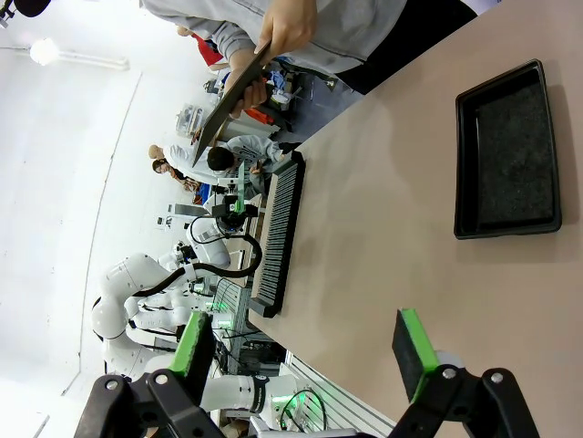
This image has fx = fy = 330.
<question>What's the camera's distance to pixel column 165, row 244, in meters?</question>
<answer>Looks like 5.143 m.</answer>
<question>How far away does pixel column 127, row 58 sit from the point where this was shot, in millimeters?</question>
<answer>The camera is 4809 mm from pixel column 127, row 58.</answer>
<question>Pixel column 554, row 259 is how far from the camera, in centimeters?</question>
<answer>Looks like 24.0 cm.</answer>
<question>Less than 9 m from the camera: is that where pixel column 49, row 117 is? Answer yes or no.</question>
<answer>Yes</answer>
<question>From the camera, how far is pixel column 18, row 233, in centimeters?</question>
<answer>398.4 cm or so.</answer>
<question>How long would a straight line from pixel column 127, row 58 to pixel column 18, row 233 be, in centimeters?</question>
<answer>Close to 354.8 cm.</answer>
